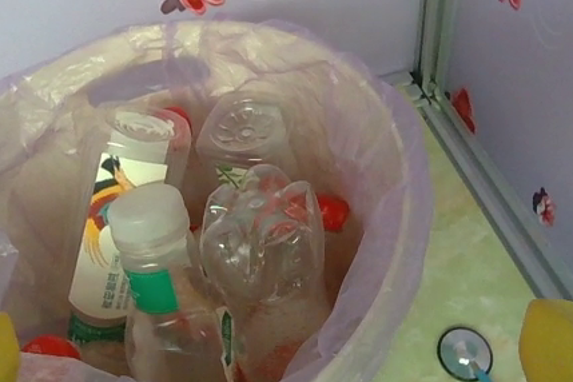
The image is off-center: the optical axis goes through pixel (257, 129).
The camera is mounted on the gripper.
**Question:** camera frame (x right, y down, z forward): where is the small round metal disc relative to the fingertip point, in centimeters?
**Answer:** (18.0, 15.8, 36.5)

